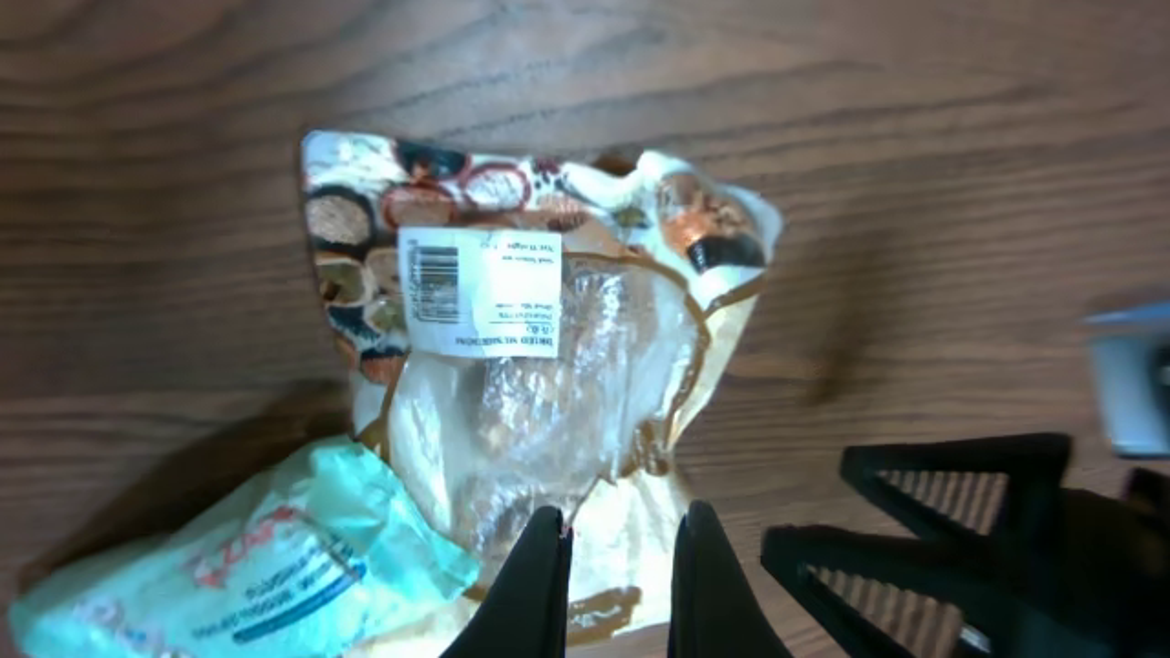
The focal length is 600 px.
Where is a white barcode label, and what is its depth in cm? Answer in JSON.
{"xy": [481, 275], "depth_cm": 18.7}
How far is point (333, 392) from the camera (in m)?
0.204
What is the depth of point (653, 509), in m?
0.238
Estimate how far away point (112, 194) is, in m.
0.165
